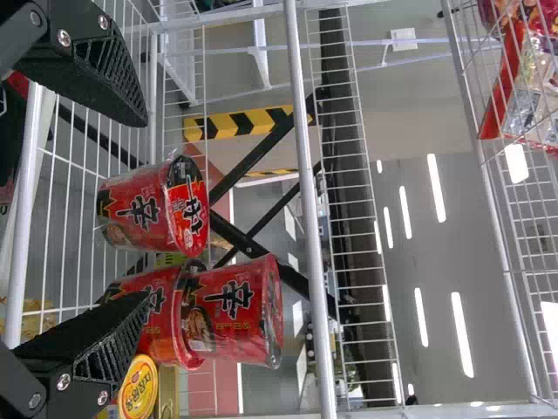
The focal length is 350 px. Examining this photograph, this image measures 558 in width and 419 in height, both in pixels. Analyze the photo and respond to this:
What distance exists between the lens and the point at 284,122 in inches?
30.05

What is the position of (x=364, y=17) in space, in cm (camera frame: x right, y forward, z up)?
(42.1, 175.2, 97.6)

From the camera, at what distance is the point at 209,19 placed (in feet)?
2.098

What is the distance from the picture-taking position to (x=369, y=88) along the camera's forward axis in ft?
5.426

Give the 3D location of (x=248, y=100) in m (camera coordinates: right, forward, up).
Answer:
(-0.176, 1.739, 0.541)

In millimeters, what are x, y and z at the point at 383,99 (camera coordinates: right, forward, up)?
(477, 1629, 516)

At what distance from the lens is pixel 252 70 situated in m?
1.786

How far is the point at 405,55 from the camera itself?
1669 millimetres

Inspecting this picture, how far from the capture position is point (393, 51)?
66.36 inches

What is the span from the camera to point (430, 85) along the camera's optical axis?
1.608m

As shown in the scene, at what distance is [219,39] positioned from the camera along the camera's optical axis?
1.864 m

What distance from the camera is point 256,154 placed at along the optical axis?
761mm
